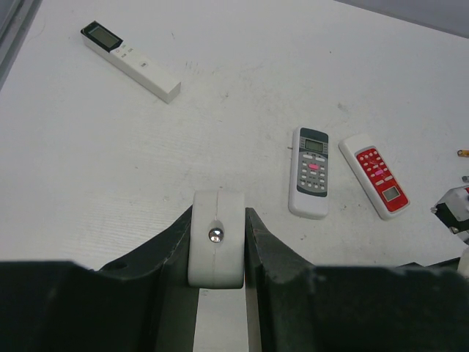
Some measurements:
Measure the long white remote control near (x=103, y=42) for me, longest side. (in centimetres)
15.5 centimetres or so.
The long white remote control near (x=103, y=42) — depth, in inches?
I'd say 15.4 inches.
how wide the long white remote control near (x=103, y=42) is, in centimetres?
I'd estimate 3.5 centimetres.
